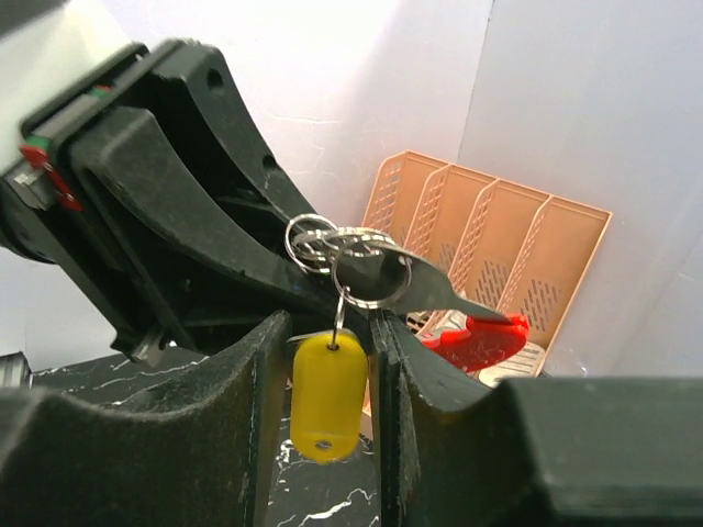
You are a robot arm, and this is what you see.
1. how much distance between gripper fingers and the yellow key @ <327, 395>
31 millimeters, roughly.
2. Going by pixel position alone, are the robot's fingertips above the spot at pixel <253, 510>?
Yes.
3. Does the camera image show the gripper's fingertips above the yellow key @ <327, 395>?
Yes.
